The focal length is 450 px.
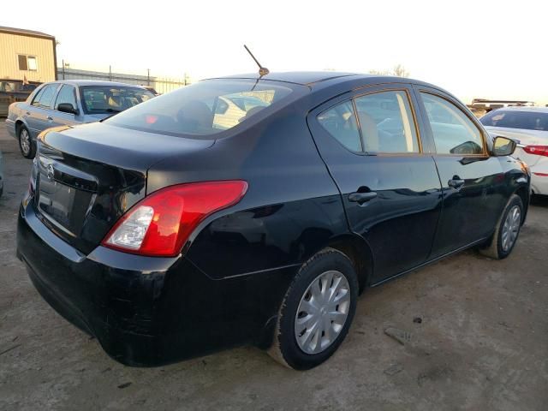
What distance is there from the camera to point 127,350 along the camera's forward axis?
6.18 feet

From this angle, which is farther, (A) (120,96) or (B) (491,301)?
(A) (120,96)

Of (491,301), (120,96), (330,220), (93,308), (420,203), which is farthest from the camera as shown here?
(120,96)

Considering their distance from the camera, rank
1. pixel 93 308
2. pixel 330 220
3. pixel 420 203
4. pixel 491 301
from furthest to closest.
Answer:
pixel 491 301, pixel 420 203, pixel 330 220, pixel 93 308

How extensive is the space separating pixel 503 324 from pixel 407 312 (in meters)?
0.67

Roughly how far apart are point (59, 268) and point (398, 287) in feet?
8.48

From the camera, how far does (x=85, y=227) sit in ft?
6.48

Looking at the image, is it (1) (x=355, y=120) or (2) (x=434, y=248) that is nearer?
(1) (x=355, y=120)

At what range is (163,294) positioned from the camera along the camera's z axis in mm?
1810

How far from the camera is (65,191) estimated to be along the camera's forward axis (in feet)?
7.03

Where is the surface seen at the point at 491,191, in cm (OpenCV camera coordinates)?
(182, -12, 374)

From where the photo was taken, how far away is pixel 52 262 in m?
2.11

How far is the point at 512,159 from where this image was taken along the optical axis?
4.18 m

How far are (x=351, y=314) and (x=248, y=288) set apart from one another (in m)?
0.90

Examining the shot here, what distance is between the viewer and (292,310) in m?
2.27

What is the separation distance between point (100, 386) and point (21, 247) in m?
0.87

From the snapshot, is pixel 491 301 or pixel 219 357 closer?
pixel 219 357

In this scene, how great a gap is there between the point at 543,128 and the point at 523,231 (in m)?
2.07

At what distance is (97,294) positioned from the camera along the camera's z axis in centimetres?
186

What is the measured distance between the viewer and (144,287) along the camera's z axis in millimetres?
1788

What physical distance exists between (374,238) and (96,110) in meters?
5.76

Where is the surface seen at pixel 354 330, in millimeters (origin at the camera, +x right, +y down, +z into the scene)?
(530, 821, 2939)

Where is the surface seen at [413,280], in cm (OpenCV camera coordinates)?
(118, 64, 381)
